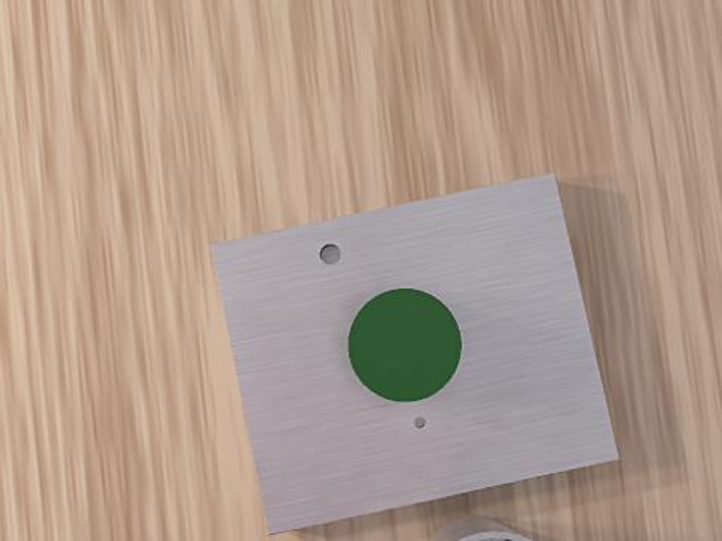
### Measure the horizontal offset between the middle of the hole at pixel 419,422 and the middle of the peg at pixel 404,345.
4.2 centimeters

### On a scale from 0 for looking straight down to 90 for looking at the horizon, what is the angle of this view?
4 degrees

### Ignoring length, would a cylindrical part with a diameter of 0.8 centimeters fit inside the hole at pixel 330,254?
yes

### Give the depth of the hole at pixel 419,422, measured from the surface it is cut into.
0.6 centimeters

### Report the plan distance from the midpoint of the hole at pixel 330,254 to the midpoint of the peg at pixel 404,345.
6.1 centimeters

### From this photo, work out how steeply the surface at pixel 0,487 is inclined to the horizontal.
0 degrees

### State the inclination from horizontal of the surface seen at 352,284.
0 degrees

